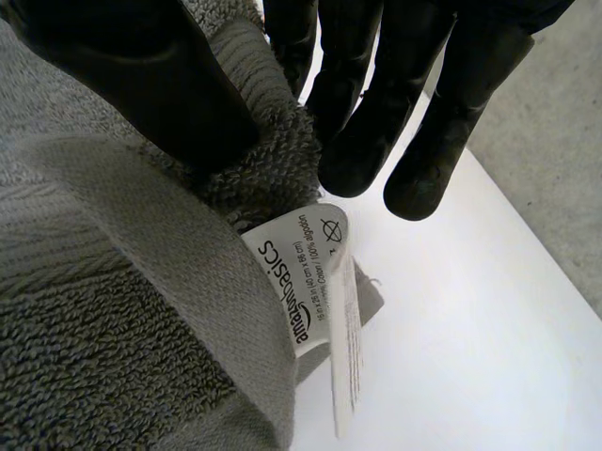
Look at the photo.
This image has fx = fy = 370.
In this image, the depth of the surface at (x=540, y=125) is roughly 46.0 centimetres.
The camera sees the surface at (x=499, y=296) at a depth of 38.6 centimetres.
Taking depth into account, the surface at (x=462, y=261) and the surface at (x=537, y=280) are 13.3 centimetres apart.
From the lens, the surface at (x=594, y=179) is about 44.1 centimetres away.
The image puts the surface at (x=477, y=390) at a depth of 31.5 centimetres.
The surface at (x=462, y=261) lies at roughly 38.0 centimetres from the camera.
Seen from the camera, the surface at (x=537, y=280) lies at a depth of 43.8 centimetres.
